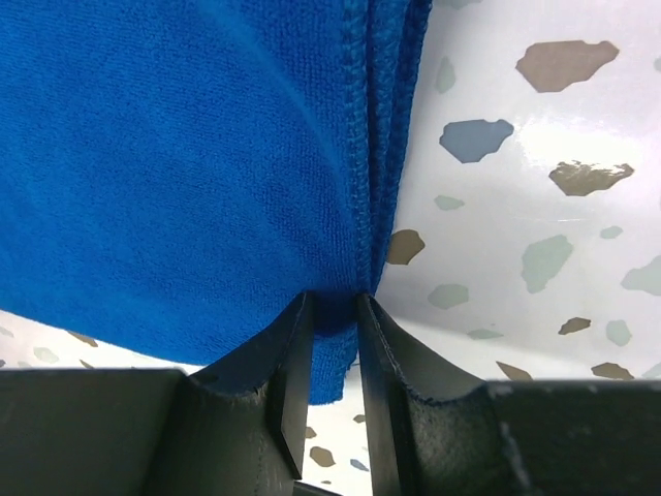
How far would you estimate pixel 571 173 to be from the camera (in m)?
0.110

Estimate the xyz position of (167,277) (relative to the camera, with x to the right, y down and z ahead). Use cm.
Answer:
(-7.0, 1.0, 16.7)

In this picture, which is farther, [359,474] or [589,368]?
[359,474]

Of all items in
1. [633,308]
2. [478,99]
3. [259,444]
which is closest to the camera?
[259,444]

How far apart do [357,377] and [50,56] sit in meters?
0.162

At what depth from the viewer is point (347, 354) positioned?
16.1 centimetres

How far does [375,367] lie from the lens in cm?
10.0

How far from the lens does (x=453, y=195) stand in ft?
0.401

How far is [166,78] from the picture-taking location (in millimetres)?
121

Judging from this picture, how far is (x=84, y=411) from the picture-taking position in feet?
0.104

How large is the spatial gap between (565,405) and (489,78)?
93 mm

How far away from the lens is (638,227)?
11.3 cm

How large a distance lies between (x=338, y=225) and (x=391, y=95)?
0.043 m

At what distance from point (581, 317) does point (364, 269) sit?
0.243ft

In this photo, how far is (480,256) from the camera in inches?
5.15

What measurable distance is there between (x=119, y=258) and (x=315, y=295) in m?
0.086

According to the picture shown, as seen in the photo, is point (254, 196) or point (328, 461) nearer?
point (254, 196)

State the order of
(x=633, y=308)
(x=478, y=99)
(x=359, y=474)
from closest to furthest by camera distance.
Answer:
(x=478, y=99) → (x=633, y=308) → (x=359, y=474)

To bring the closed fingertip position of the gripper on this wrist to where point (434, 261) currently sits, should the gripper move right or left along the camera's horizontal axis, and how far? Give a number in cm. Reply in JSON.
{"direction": "right", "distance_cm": 3.3}

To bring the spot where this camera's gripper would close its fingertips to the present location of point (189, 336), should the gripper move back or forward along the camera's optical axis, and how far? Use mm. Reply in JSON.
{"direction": "forward", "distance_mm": 32}

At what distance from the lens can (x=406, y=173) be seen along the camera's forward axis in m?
0.122

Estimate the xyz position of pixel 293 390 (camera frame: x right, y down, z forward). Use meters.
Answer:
(-0.011, 0.033, 0.100)

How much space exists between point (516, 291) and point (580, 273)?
0.77 inches

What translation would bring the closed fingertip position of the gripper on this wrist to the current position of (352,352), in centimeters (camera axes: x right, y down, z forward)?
(0.7, 2.1, 1.2)

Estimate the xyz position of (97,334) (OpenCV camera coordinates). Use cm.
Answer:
(-12.0, 4.0, 20.0)

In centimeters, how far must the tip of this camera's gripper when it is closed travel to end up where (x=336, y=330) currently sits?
1.2
